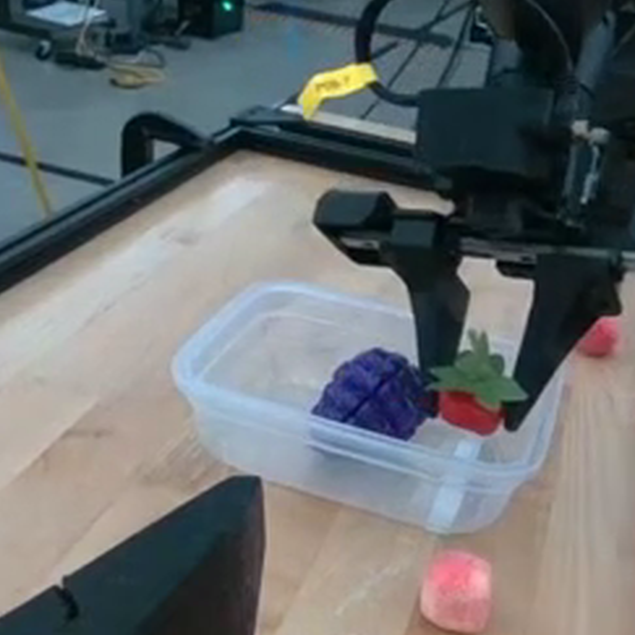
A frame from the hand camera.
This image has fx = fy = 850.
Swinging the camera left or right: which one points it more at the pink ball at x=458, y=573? right
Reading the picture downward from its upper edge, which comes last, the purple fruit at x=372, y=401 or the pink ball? the pink ball
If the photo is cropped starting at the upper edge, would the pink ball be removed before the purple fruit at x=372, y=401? no
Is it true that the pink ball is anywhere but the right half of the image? no
